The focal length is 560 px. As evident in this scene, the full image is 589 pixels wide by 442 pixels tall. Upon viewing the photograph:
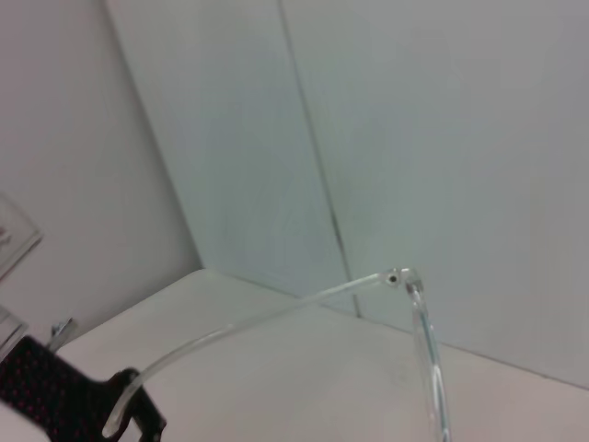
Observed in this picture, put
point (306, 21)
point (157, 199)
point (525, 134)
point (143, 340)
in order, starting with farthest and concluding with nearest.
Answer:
point (157, 199) > point (143, 340) > point (306, 21) > point (525, 134)

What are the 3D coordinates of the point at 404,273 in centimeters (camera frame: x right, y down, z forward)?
(12.0, 6.0, 64.5)

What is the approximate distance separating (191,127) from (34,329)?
40.6 centimetres

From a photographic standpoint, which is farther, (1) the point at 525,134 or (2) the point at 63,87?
(2) the point at 63,87

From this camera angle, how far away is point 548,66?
0.426 m

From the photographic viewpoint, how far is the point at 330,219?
699mm

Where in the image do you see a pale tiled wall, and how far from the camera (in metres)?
(443, 138), 0.523 metres

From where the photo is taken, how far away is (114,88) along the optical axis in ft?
3.135

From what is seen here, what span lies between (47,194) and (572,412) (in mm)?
784

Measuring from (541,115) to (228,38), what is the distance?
0.400m

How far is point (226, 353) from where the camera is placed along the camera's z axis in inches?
29.88

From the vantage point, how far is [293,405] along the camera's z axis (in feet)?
2.054

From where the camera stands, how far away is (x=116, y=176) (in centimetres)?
97.4

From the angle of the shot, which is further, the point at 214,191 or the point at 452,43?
the point at 214,191

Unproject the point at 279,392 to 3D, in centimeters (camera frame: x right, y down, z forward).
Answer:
(-2.5, 19.9, 65.2)

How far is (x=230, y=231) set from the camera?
0.907 m

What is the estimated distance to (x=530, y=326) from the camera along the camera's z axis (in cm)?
54.9

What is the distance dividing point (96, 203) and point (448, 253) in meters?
0.627

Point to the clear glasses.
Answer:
(405,285)
